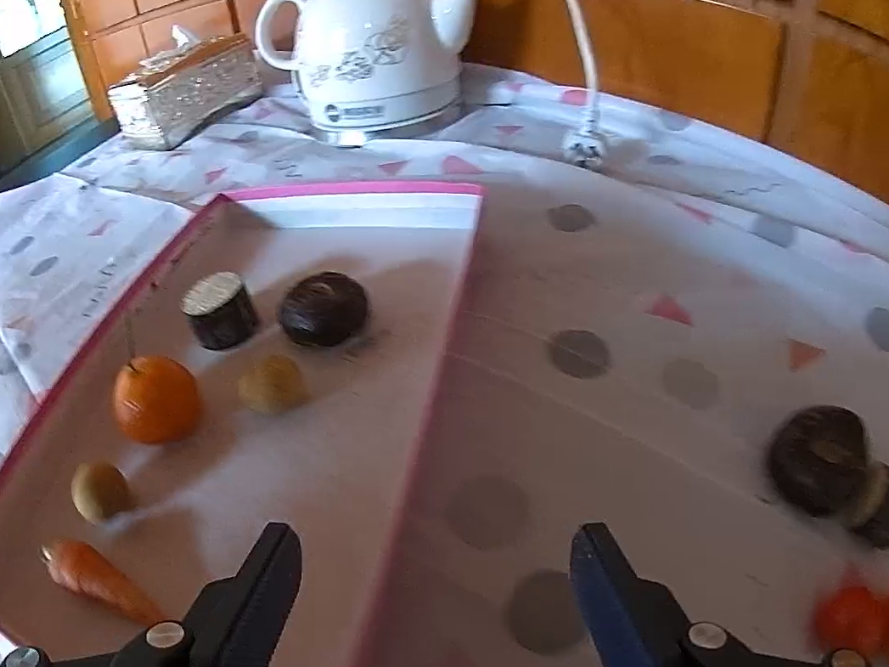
Looking at the picture, what's the actual width of the dark round fruit located at x=325, y=309 (inches)?
roughly 1.6 inches

what's the real distance the dark round fruit located at x=325, y=309 to the orange located at x=155, y=401
[inches]
roughly 3.4 inches

